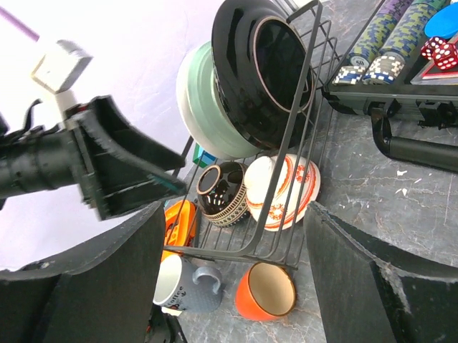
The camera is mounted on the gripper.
Suppose the picture is mirrored left-to-right. Is the orange cup at (265, 296) then to the right or left of the blue-grey mug at (187, 288)?
Left.
Would moving the orange cup at (265, 296) leftward in the camera view bring it horizontally closer to the blue-grey mug at (187, 288)?
Yes.
